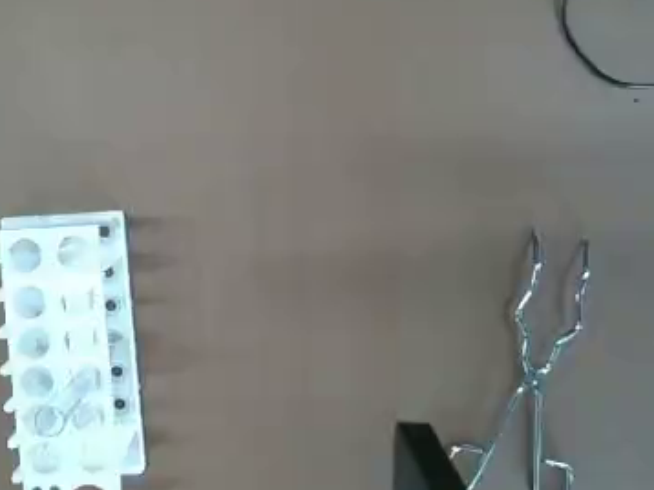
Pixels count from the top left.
Question: Let me know the depth of the white test-tube rack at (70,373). Give it in inches. No need to be exact. Digits only.
Answer: 19

Question: how much do we shift the wrist sideways to center the fingers on the white test-tube rack
Give it in inches. No need to be exact. Digits only. Count left as positive.
Answer: 4

